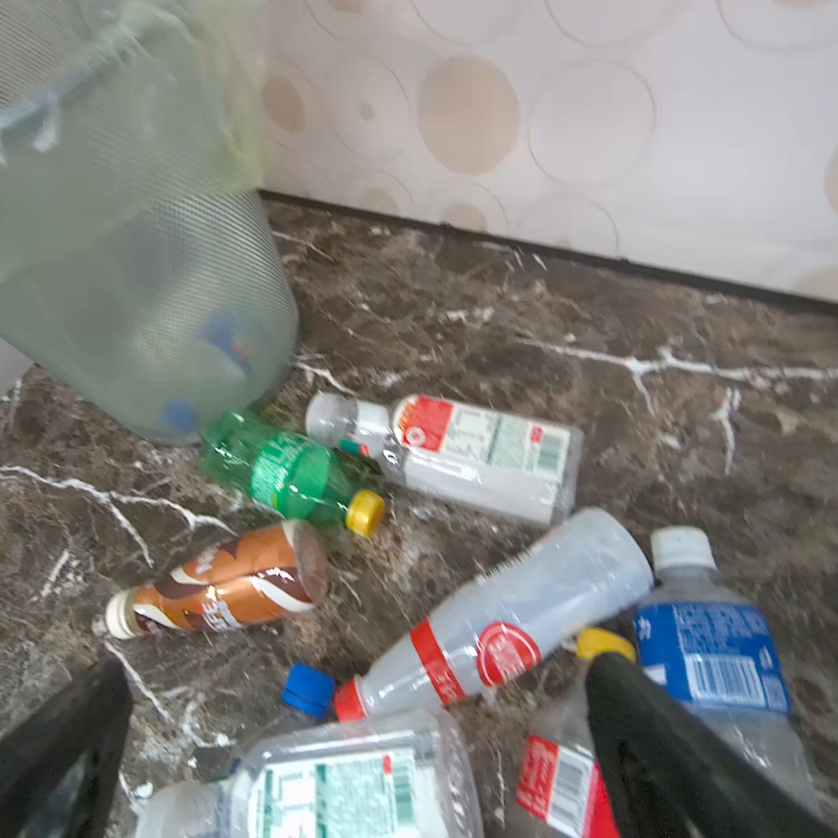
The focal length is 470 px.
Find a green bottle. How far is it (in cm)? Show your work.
Location: (271, 462)
Endpoints: (206, 430), (380, 522)
Size in the image = √((380 − 206)² + (522 − 430)²) = 197 px
Actual size ≈ 15.7 cm
Depth = focal length × actual size / size in the image = 470 × 15.7 / 197 = 37.5 cm
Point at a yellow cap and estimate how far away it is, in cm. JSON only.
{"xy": [591, 636], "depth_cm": 27.3}
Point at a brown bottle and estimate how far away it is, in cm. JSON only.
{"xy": [253, 580], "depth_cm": 30.9}
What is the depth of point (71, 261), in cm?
27.0
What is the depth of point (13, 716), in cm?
36.1
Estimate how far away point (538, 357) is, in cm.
42.0
